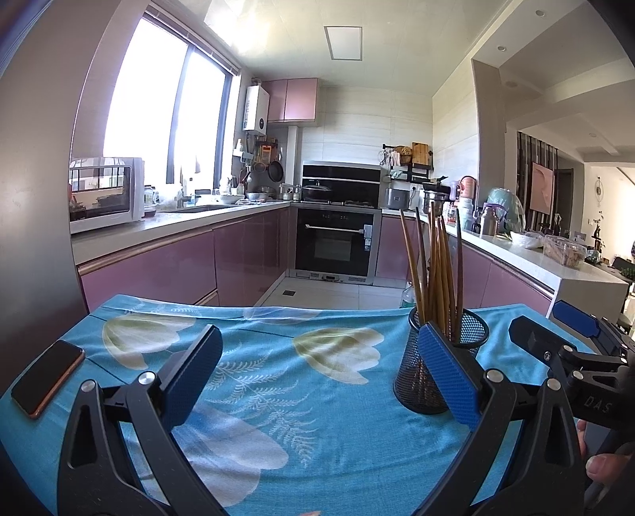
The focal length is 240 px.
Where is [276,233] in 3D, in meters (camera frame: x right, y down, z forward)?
(-0.393, -0.207, 2.203)

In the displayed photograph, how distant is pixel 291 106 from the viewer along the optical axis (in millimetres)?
2463

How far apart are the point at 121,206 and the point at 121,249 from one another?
23.4 centimetres

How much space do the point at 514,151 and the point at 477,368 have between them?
3903 mm

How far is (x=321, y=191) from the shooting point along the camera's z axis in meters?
2.574

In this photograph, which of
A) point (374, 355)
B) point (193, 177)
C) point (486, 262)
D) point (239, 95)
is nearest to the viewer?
point (374, 355)

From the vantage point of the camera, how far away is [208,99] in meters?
1.803

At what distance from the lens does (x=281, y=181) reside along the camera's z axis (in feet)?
9.569

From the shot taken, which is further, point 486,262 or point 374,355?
point 486,262

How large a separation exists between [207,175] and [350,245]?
1622mm

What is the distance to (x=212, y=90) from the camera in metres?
1.817

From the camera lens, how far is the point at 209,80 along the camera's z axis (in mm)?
1708

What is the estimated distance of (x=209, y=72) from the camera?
1.647m

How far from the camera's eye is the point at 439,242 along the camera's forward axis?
0.868 feet

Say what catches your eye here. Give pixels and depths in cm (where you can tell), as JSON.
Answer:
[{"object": "phone", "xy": [47, 377]}, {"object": "cloth", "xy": [297, 397], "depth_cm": 23.1}, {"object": "mesh cup", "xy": [430, 384]}, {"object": "oven", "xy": [335, 246], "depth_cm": 250.7}]

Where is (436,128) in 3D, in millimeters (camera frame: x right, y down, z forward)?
(1389, -1520, 2375)

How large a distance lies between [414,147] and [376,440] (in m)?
3.053

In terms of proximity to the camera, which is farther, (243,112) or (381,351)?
(243,112)
